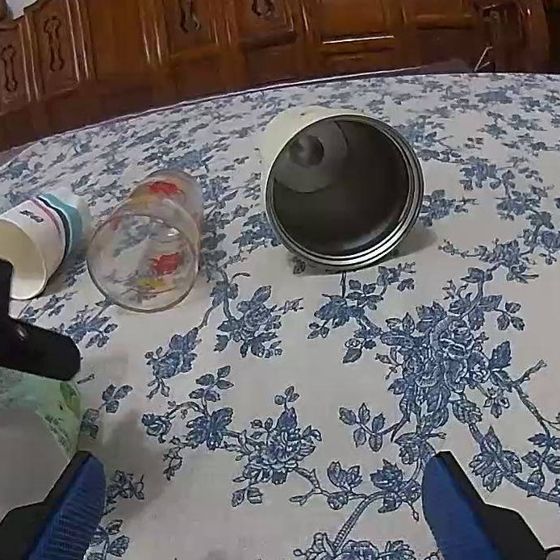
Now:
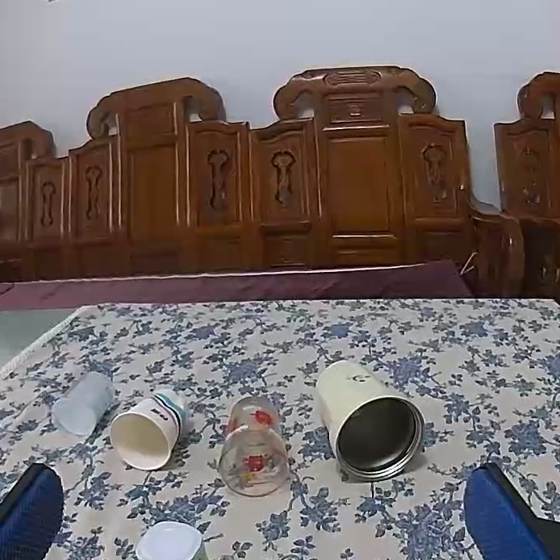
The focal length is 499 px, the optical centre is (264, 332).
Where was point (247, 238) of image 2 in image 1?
[225, 57]
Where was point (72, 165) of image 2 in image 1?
[29, 22]
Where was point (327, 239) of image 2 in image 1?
[315, 46]
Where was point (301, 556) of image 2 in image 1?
[205, 403]
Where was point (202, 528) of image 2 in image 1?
hidden
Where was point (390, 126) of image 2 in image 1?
out of view
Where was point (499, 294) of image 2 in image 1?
[522, 70]
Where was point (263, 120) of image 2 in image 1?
out of view
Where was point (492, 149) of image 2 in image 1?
out of view
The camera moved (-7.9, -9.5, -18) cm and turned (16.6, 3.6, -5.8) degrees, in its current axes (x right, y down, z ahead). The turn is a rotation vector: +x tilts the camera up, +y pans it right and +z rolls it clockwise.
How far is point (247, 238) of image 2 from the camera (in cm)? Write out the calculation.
In image 1: (225, 57)
Lens distortion: too large to triangulate
Depth by eye ≈ 162.0 cm
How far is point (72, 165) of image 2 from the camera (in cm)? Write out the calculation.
In image 1: (29, 22)
Lens distortion: too large to triangulate
Depth by eye ≈ 173.2 cm
